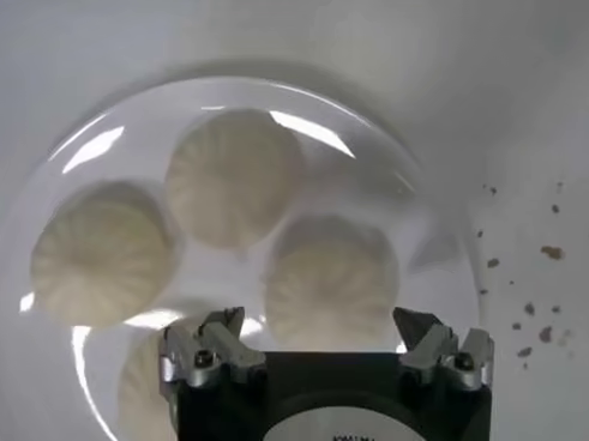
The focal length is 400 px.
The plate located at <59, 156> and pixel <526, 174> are 31 cm apart.
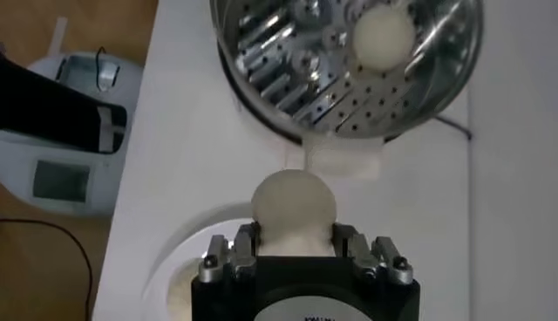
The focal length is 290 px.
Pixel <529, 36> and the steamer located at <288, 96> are 39 cm apart.
